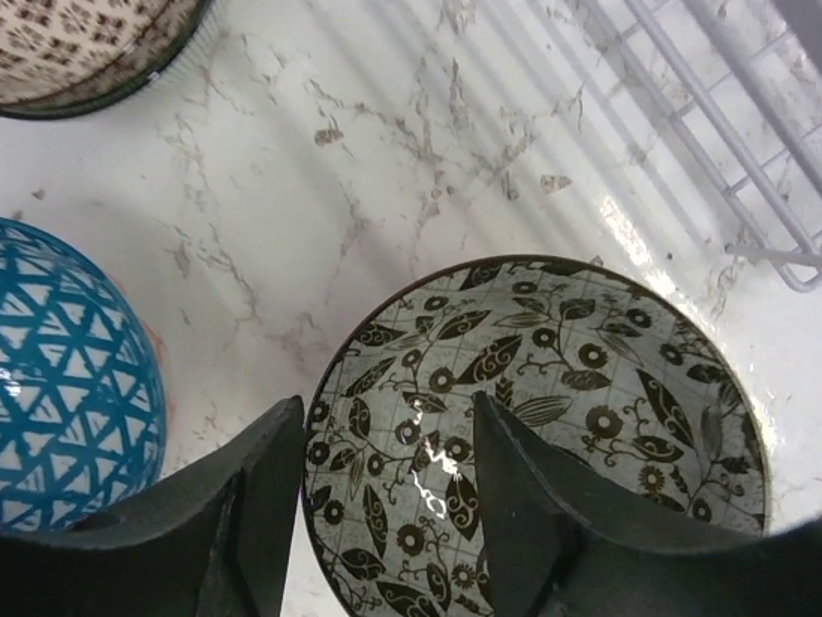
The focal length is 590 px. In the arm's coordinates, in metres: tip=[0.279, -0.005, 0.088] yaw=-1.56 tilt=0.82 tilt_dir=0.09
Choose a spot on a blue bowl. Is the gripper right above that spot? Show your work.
Blue bowl: pixel (36, 400)
Going straight down, the gripper lands at: (401, 383)
Gap right in the picture: about -0.140 m
Gap up in the picture: about -0.009 m
Picture right, in the arm's axes = (cos(yaw), sin(yaw)) = (cos(-1.56), sin(-1.56)) = (0.011, -1.000)
Picture up, in the arm's axes = (-sin(yaw), cos(yaw)) = (1.000, 0.011)
Move = gap right * picture right + gap up * picture up = -0.140 * (0.011, -1.000) + (-0.009) * (1.000, 0.011) = (-0.011, 0.140) m
Goal = tip + move = (0.279, -0.005) + (-0.011, 0.140) = (0.268, 0.135) m
Distance to move = sqrt((-0.011)^2 + 0.140^2) = 0.140 m
Lined up (within 0.02 m)? 0.140 >= 0.02, so no
